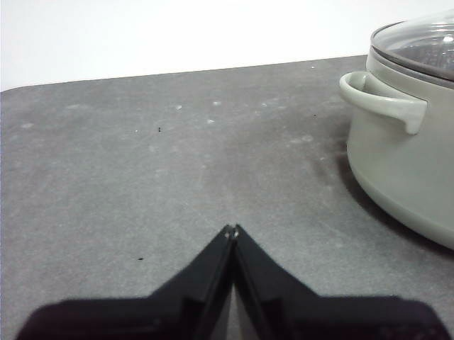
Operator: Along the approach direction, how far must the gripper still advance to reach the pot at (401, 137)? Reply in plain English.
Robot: 4.6 in more.
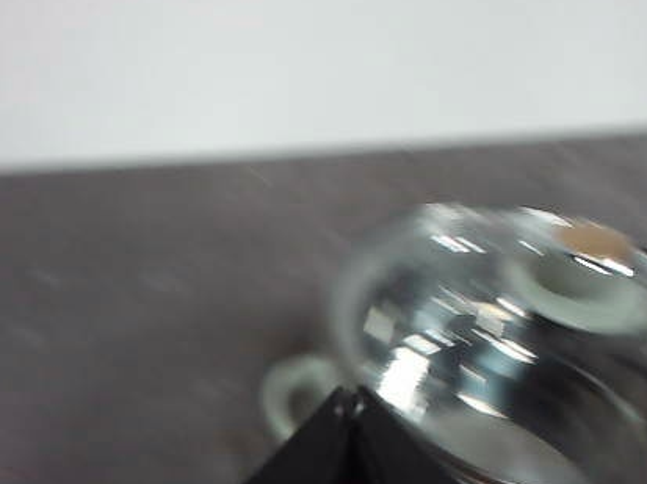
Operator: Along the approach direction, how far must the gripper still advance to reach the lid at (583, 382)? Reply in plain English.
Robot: 11.8 in more.
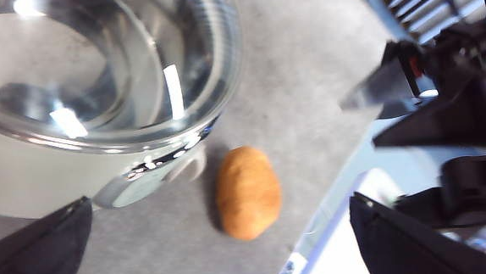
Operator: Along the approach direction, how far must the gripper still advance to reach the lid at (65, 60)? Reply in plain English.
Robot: 8.6 in more.
